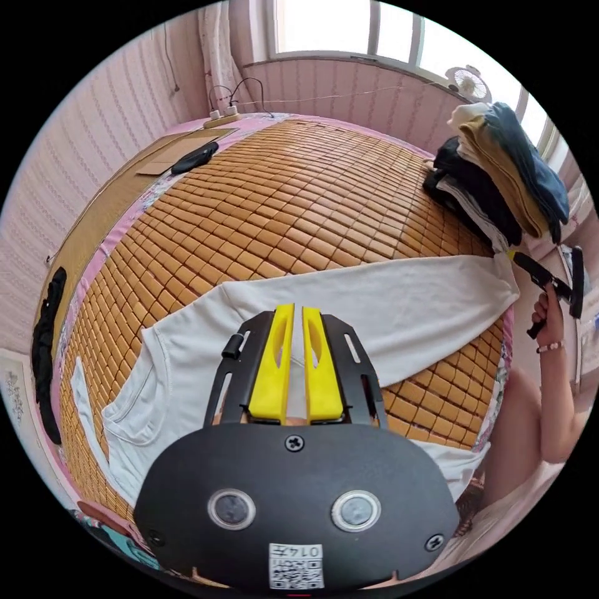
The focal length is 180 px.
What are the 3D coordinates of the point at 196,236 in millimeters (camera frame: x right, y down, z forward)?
(-175, -115, 247)

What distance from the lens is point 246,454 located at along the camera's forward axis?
4.1 centimetres

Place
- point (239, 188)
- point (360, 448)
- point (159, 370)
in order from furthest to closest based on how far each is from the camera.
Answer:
point (239, 188), point (159, 370), point (360, 448)

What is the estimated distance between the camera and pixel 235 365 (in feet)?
0.248

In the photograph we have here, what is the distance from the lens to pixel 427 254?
23.0cm

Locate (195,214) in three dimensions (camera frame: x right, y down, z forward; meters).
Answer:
(-0.197, -0.168, 0.266)

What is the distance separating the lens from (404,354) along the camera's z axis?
0.602ft

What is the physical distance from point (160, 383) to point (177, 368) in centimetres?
3.4

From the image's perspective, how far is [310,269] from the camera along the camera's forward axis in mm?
222

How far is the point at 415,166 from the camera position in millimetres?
332

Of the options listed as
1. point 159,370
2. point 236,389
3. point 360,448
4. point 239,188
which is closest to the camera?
point 360,448

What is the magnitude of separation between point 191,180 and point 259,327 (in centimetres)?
45.9

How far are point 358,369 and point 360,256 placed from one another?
0.188 metres

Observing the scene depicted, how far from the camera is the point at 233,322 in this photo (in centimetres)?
19.1

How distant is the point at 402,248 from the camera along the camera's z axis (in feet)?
0.762

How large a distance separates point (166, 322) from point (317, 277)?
201mm

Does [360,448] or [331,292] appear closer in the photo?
[360,448]

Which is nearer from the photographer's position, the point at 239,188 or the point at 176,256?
the point at 176,256

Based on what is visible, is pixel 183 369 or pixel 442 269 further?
pixel 442 269

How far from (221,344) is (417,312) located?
24.2 centimetres

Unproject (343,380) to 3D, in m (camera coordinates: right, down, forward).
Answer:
(0.018, 0.032, 0.071)

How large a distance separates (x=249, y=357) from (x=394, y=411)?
0.179 meters

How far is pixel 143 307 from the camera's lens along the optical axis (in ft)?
0.680
